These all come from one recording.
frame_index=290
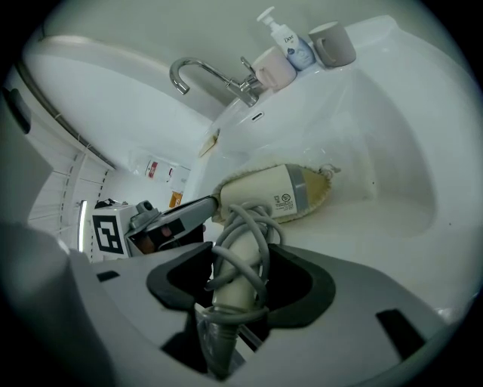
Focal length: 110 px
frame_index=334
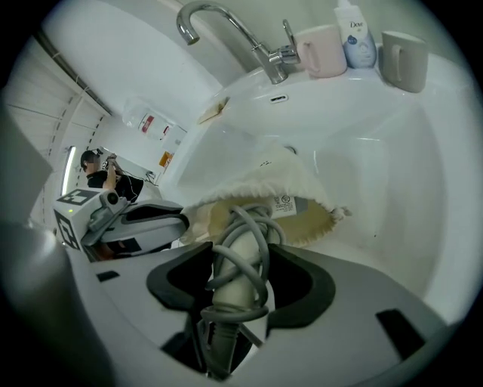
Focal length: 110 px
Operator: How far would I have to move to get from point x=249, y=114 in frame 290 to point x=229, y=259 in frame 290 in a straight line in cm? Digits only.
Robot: 39.6
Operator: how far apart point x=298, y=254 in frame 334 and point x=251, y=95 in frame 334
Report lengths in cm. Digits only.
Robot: 39.1
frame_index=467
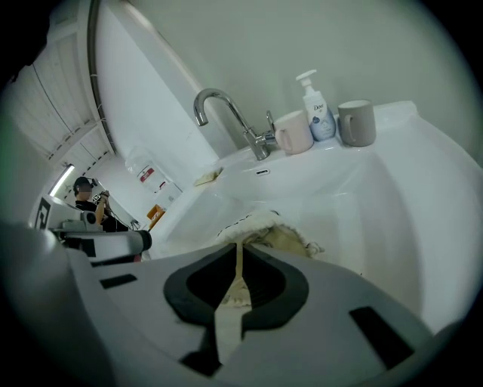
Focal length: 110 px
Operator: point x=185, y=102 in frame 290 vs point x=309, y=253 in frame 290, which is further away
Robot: point x=185, y=102 in frame 290
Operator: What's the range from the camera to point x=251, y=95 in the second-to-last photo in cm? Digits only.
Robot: 28.2
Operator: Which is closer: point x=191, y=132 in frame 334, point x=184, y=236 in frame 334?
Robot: point x=184, y=236 in frame 334
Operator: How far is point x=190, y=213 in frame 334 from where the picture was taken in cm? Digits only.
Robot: 12.1
